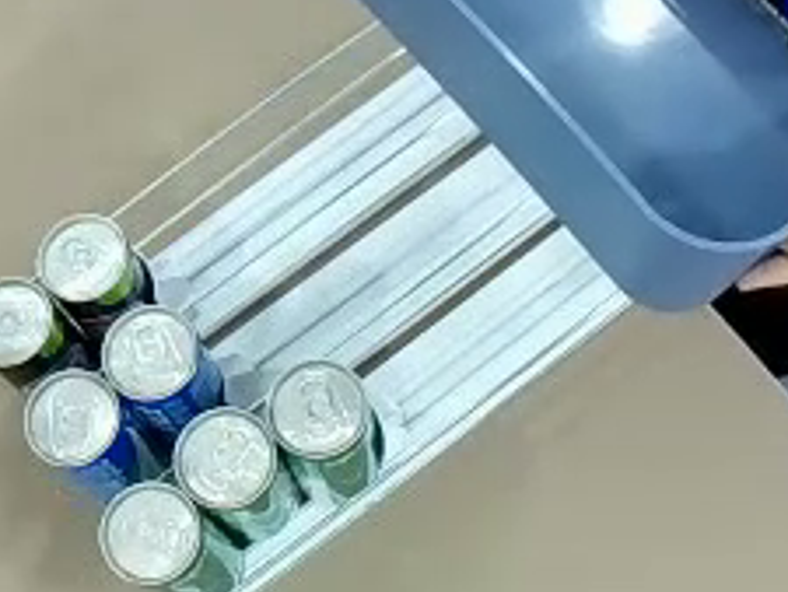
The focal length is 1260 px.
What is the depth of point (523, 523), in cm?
73.9
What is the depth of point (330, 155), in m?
0.825
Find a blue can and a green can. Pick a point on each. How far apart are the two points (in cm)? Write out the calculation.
Blue can: pixel (155, 362), depth ≈ 64.6 cm
Green can: pixel (327, 432), depth ≈ 62.7 cm
Offset in the image plane ≈ 9.4 cm
Depth offset = 64.6 - 62.7 = 1.9 cm
Straight-line distance = √(offset in the image plane² + depth offset²) = √(9.4² + 1.9²) = 9.6 cm
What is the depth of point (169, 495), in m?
0.623
